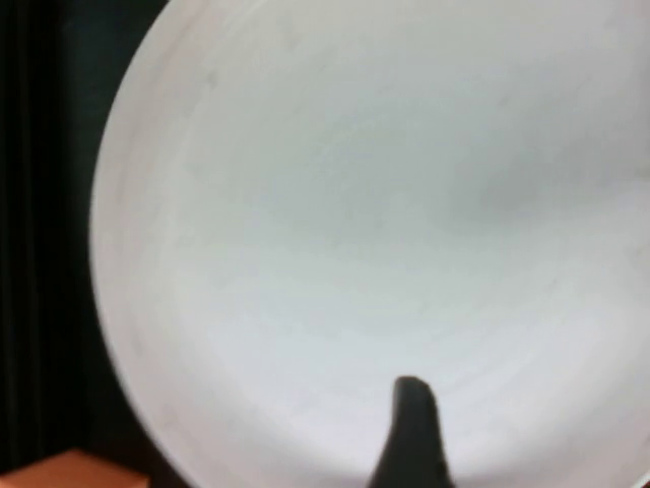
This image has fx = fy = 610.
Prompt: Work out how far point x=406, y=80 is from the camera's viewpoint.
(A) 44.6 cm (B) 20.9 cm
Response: B

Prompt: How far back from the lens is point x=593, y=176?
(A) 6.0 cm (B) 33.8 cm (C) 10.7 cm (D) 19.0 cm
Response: D

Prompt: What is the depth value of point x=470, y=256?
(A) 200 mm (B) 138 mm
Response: A

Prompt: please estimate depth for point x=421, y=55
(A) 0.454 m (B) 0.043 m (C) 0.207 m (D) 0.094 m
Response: C

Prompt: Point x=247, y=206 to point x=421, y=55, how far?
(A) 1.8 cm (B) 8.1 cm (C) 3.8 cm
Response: B

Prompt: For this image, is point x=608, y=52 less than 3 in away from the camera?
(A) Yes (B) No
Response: B

